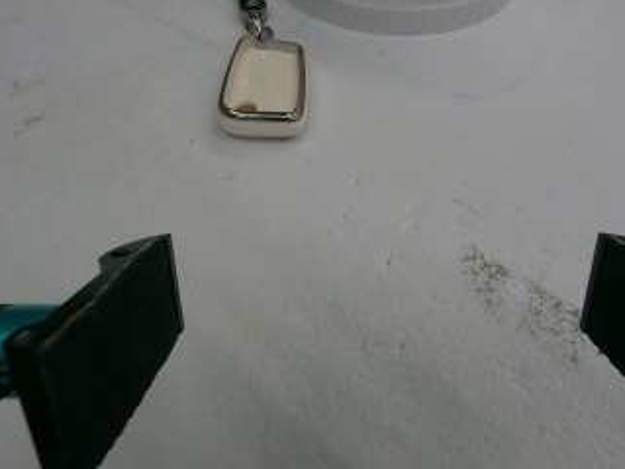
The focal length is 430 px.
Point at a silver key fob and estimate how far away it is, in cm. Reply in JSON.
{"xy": [263, 85], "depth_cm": 20.4}
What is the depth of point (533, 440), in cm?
12.9
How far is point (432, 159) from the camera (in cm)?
19.3
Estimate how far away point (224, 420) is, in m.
0.131
